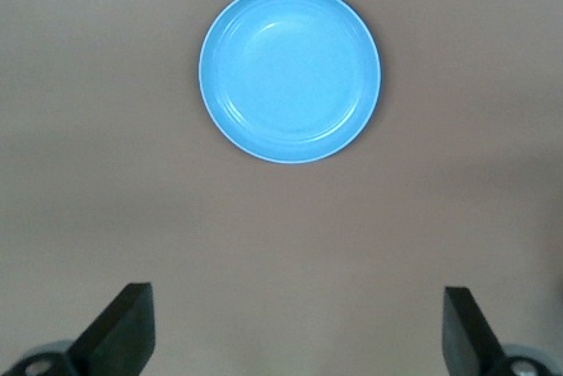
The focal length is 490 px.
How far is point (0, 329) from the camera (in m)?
0.65
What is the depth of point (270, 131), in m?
0.57
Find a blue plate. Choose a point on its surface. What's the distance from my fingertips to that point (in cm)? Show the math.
Where the fingertips would meet: pixel (303, 298), depth: about 16.4 cm
Blue plate: pixel (288, 59), depth: about 54.8 cm
Forward = object depth - fingertip depth = 54.8 - 16.4 = 38.4 cm
Right of the fingertips: about -4.1 cm
Down from the fingertips: about -12.6 cm
Total distance = sqrt(forward^2 + right^2 + down^2) = sqrt(38.4^2 + (-4.1)^2 + (-12.6)^2) = 40.6 cm
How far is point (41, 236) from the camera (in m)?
0.61
